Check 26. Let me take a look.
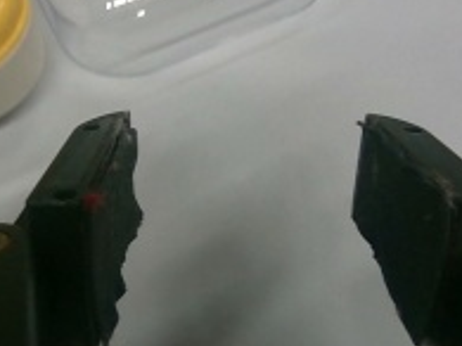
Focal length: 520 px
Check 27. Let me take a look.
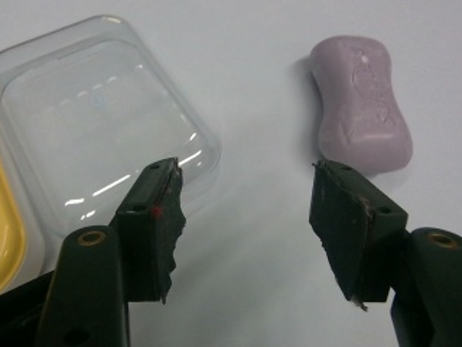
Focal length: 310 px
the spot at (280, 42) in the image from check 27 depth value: 0.230 m
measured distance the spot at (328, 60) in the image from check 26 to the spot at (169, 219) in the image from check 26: 0.072 m
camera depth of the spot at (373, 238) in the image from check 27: 0.074 m
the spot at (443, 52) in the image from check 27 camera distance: 0.243 m
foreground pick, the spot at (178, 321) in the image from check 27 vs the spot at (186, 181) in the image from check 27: the spot at (178, 321) in the image from check 27
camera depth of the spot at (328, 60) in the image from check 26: 0.162 m
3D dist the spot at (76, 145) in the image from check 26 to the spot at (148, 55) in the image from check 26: 0.076 m
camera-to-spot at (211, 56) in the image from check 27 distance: 0.217 m
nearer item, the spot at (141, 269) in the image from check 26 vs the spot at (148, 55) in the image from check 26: the spot at (141, 269) in the image from check 26
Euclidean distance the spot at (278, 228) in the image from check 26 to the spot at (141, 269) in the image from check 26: 0.037 m
